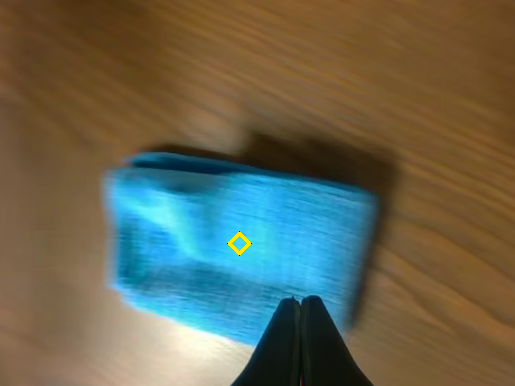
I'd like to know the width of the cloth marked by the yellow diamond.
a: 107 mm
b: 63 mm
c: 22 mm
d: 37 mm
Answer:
a
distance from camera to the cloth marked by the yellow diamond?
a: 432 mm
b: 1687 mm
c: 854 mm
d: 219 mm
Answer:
d
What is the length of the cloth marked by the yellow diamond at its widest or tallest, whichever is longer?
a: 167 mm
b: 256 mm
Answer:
a
